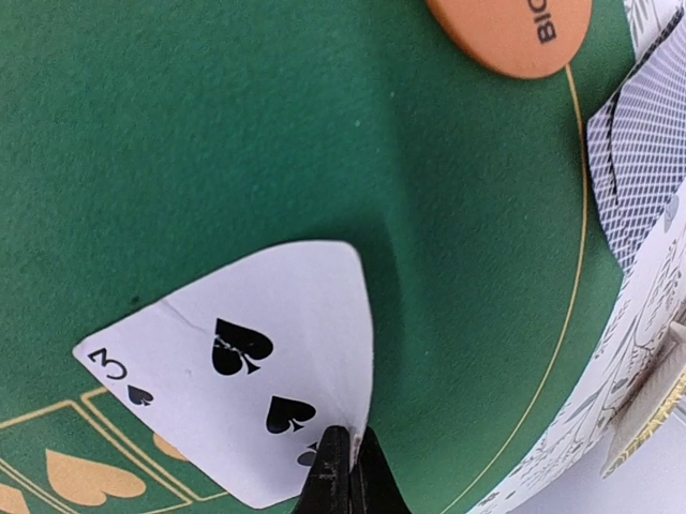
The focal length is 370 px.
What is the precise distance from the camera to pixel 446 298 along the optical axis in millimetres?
83

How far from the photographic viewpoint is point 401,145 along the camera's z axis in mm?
62

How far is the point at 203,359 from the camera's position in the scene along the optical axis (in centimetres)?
6.5

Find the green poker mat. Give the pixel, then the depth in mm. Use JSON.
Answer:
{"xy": [214, 139], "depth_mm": 51}

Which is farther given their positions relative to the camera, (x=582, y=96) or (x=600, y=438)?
(x=600, y=438)

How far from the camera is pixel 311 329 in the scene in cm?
7.1

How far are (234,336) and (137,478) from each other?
0.197ft

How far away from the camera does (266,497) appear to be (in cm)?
9.5

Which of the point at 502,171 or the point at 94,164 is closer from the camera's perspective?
the point at 94,164

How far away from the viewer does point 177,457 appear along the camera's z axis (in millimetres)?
76

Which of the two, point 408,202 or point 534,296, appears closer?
point 408,202

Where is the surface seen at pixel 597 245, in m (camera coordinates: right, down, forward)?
(0.082, -0.003, 0.099)

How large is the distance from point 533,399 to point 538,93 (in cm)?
12.3

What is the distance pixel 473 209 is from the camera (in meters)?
0.074

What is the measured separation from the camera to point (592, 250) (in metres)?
0.099

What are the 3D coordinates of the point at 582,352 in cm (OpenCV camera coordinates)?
(10.3, 4.2, 13.1)

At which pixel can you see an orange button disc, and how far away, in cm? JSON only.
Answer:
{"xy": [510, 32], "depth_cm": 5.5}

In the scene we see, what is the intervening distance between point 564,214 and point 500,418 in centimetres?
8.7

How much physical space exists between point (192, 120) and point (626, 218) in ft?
0.399
